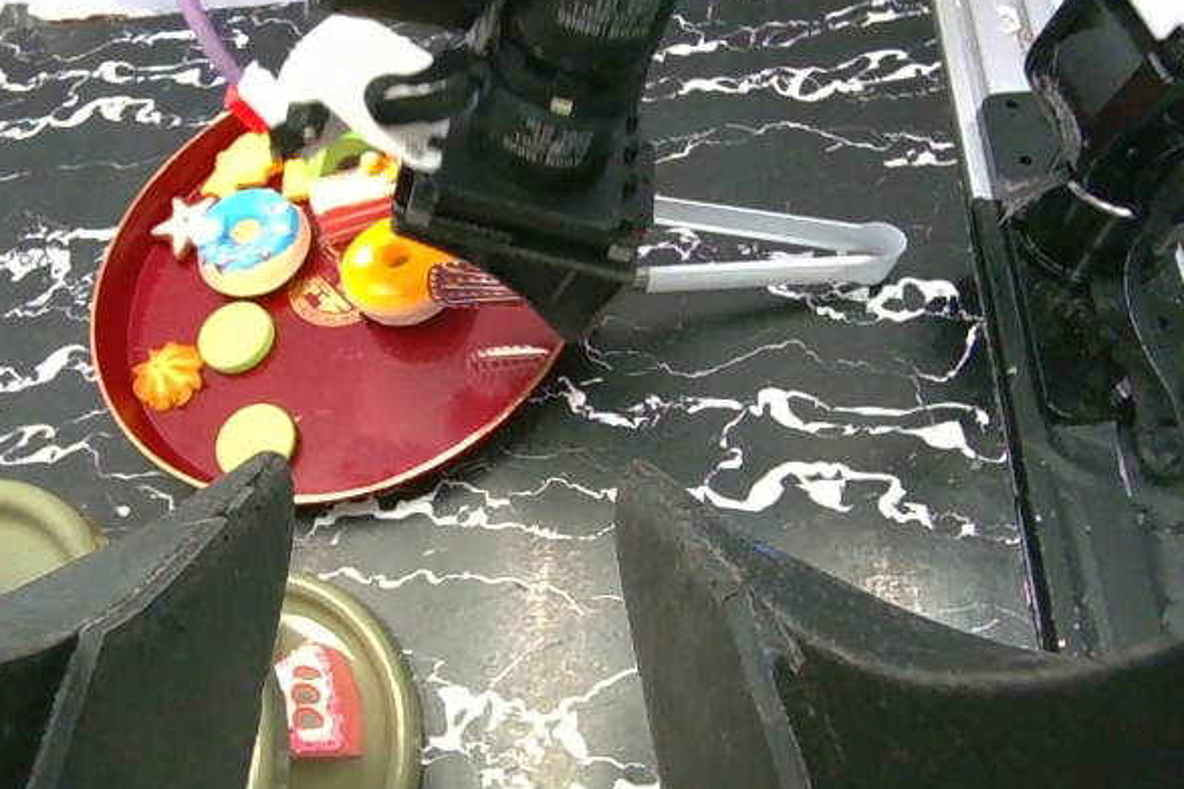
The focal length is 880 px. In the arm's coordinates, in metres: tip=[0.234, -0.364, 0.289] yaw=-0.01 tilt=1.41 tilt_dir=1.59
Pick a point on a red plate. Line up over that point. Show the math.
Red plate: pixel (394, 394)
Where the gripper would land: (580, 717)
Gap right in the image ≈ -0.090 m
Gap up in the image ≈ 0.167 m
Image right, in the arm's axes = (cos(yaw), sin(yaw)) = (cos(-0.01), sin(-0.01)) = (1.000, -0.010)
Image up, in the arm's axes = (-sin(yaw), cos(yaw)) = (0.010, 1.000)
Move = gap right × image right + gap up × image up = -0.090 × (1.000, -0.010) + 0.167 × (0.010, 1.000) = (-0.088, 0.168) m
Goal = tip + move = (0.234, -0.364) + (-0.088, 0.168) = (0.146, -0.196) m
Length of the move = √((-0.088)² + 0.168²) = 0.190 m
Lined up before the move (within 0.02 m)? 0.190 ≥ 0.02, so no
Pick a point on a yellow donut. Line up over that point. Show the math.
Yellow donut: pixel (388, 263)
Where the gripper would land: (580, 717)
Gap right in the image ≈ -0.086 m
Gap up in the image ≈ 0.227 m
Image right, in the arm's axes = (cos(yaw), sin(yaw)) = (cos(-0.01), sin(-0.01)) = (1.000, -0.010)
Image up, in the arm's axes = (-sin(yaw), cos(yaw)) = (0.010, 1.000)
Move = gap right × image right + gap up × image up = -0.086 × (1.000, -0.010) + 0.227 × (0.010, 1.000) = (-0.084, 0.228) m
Goal = tip + move = (0.234, -0.364) + (-0.084, 0.228) = (0.150, -0.136) m
Length of the move = √((-0.084)² + 0.228²) = 0.243 m
Lined up before the move (within 0.02 m)? 0.243 ≥ 0.02, so no
